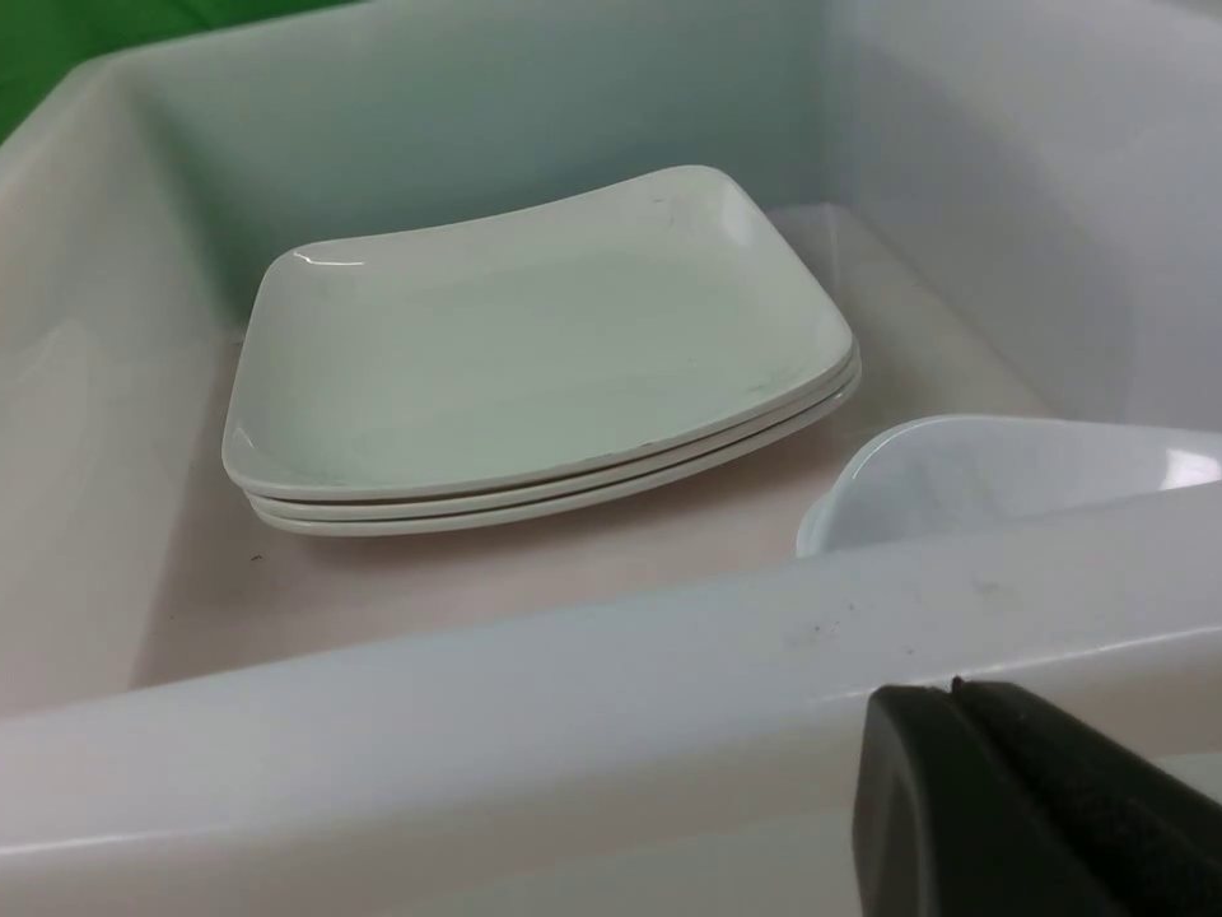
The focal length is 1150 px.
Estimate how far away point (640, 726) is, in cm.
14.2
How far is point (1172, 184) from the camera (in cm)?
33.3
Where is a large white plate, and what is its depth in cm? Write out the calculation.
Pixel: (517, 348)
Edge pixels: (231, 404), (815, 281)
Size in pixels = √((815 − 231)² + (404 − 281)²) = 597 px
Actual size ≈ 23.2 cm
Distance = focal length × actual size / size in pixels = 1150 × 23.2 / 597 = 44.7 cm
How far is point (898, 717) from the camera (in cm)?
10.8
